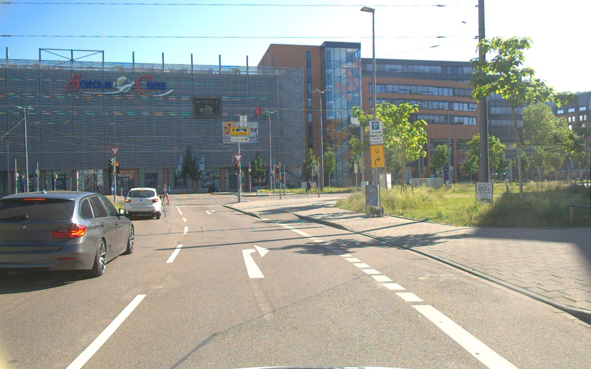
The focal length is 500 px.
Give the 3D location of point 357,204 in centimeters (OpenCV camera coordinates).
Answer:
(302, 113, 2617)

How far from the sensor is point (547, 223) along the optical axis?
48.2 feet

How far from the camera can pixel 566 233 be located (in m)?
12.6

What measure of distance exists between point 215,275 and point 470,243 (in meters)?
6.29

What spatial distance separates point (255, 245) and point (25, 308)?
665 centimetres

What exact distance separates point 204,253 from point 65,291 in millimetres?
4192

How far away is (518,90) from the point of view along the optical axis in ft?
55.7

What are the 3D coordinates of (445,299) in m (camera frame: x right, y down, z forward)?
(1.91, 1.48, 6.55)

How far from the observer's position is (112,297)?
6846mm

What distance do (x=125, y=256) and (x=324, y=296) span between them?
18.5ft

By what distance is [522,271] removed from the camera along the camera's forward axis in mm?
8345

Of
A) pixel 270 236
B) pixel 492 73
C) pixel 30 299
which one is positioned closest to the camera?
pixel 30 299

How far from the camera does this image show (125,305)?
637 centimetres

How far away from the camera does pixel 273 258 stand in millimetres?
10413

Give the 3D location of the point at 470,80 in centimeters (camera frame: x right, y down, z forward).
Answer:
(564, -320, 1651)

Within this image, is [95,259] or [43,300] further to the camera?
[95,259]

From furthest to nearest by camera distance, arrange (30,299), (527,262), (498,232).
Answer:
(498,232), (527,262), (30,299)

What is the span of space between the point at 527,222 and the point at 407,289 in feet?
31.2

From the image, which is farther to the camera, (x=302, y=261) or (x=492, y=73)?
(x=492, y=73)

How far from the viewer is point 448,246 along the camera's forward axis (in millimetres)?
11498

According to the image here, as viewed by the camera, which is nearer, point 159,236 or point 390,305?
point 390,305

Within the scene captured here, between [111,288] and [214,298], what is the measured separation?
175 cm

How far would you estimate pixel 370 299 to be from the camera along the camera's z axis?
6619mm
